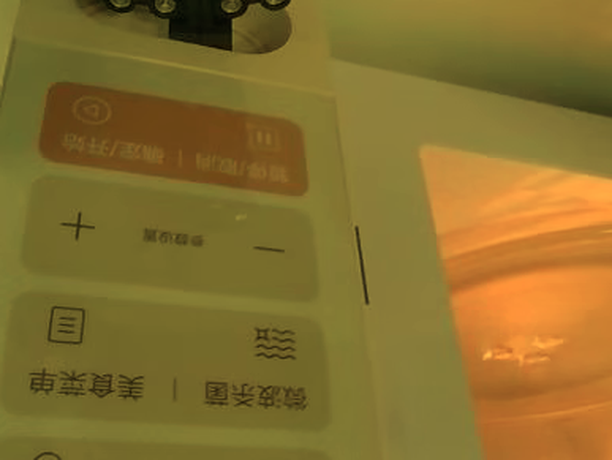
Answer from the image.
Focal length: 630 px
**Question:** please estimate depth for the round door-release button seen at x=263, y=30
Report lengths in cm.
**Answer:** 17.8

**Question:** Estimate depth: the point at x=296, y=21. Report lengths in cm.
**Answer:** 18.0

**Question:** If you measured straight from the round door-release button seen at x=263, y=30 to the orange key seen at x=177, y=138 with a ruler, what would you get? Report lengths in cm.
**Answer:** 5.6

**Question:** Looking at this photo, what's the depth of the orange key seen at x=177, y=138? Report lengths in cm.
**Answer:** 13.7

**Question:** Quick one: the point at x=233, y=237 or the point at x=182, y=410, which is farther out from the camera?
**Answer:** point at x=233, y=237

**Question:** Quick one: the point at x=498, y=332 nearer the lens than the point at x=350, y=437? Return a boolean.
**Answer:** false

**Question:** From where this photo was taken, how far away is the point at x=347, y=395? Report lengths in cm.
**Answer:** 11.8

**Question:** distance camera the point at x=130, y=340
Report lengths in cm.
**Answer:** 10.8

